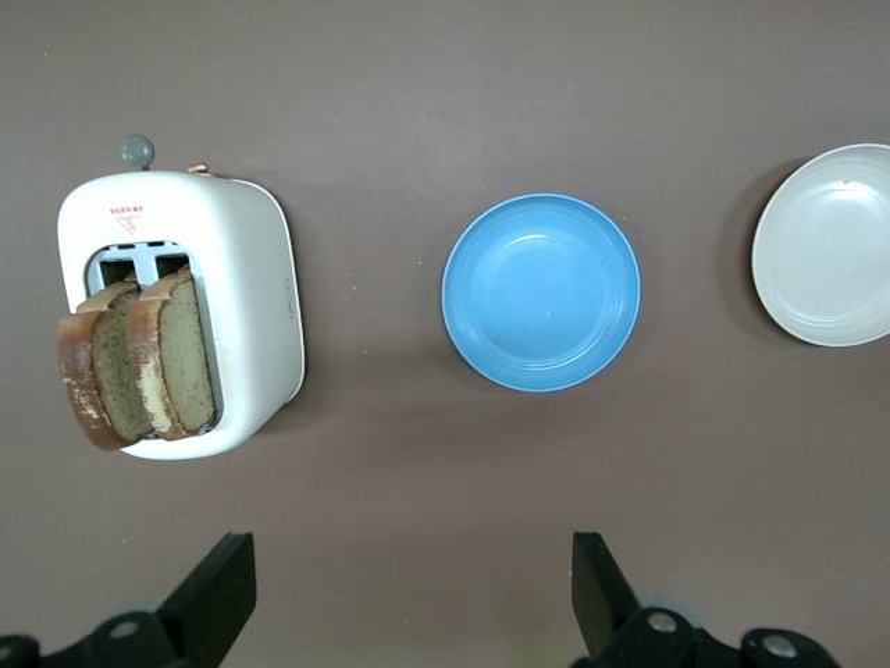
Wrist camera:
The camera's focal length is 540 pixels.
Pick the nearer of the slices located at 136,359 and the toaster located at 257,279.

The slices.

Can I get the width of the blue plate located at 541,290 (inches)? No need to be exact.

Around 8 in.

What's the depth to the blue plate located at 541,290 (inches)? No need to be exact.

Around 22 in.

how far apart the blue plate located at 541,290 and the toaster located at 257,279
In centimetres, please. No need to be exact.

Around 28 cm.

